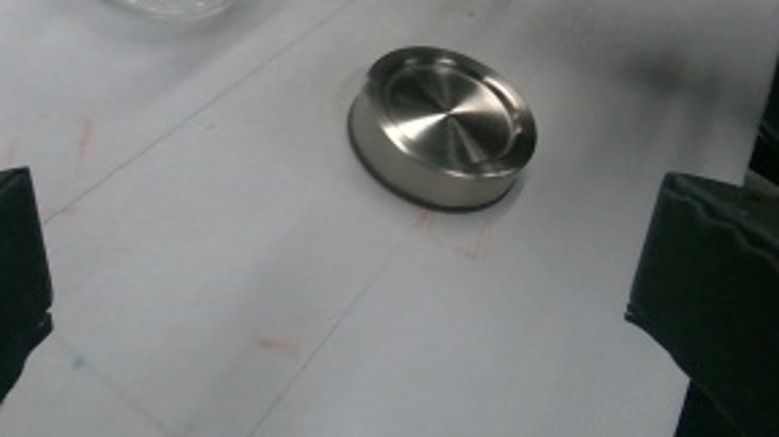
- Do you know how wide the lid is?
- Around 0.068 m, I'd say.
- What distance separates the lid from the camera?
- The depth is 0.226 m.
